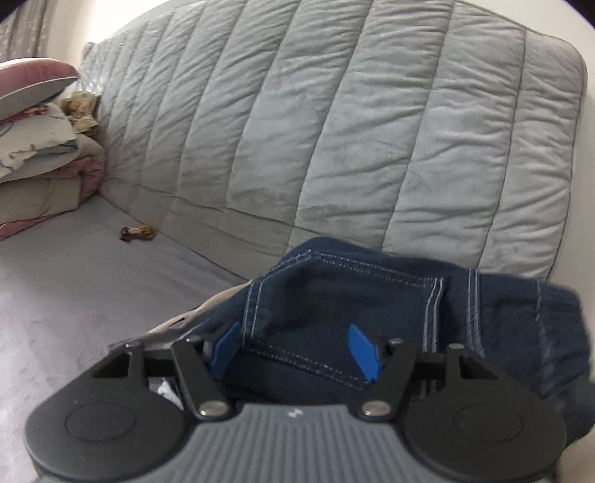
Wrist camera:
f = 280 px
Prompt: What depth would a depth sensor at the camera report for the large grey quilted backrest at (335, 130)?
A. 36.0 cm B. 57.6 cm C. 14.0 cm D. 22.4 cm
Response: A. 36.0 cm

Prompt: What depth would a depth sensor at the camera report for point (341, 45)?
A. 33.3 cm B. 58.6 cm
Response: A. 33.3 cm

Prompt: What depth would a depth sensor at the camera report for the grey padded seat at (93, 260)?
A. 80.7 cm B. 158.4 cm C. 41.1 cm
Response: C. 41.1 cm

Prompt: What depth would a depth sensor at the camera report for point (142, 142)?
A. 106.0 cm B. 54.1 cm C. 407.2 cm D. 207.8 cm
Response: B. 54.1 cm

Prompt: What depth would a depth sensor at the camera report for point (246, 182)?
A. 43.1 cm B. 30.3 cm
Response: A. 43.1 cm

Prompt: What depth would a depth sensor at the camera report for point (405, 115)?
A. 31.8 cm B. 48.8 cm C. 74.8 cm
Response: A. 31.8 cm

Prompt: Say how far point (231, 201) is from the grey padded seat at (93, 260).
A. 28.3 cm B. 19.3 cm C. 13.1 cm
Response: A. 28.3 cm

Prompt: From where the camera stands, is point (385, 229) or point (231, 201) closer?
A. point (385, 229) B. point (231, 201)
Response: A. point (385, 229)

